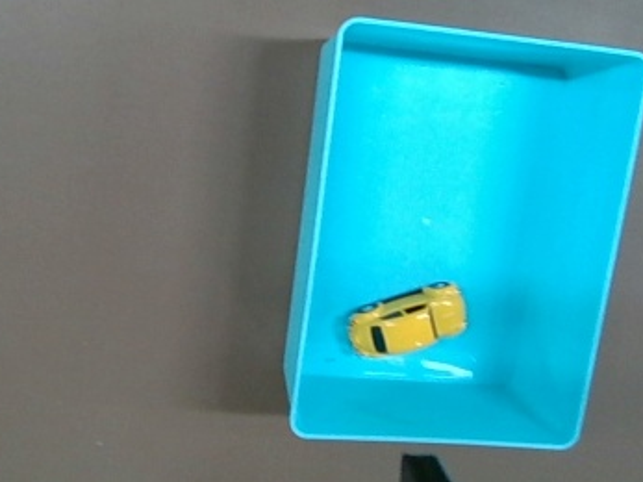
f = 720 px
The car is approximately 4.8 cm in width.
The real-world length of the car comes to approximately 10.8 cm.
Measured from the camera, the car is 62.3 cm away.
